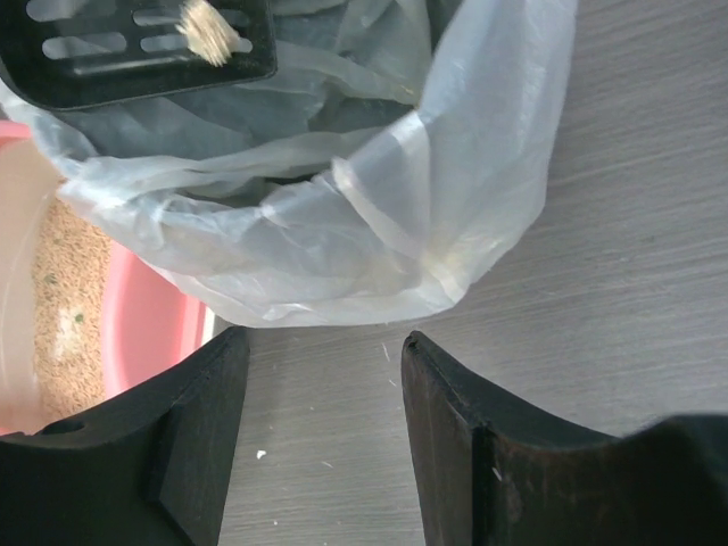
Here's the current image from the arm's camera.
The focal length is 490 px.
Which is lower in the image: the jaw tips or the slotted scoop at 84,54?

the jaw tips

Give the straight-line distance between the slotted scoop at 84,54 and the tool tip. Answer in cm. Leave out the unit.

17.4

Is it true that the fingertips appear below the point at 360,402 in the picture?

no

